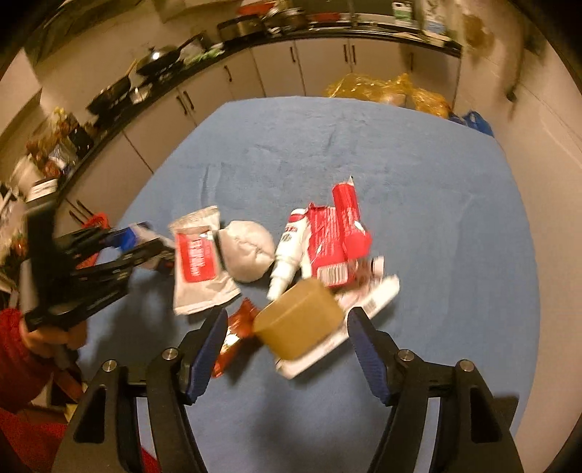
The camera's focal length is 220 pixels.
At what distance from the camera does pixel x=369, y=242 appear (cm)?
~16.1 centimetres.
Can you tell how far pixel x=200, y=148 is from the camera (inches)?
~15.7 inches.
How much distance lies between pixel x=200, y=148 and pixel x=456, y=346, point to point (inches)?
~20.4 inches.
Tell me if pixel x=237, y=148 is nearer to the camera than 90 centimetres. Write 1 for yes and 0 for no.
1
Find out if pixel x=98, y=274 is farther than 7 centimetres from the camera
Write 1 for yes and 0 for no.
1
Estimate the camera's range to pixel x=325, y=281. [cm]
~19.4 centimetres.
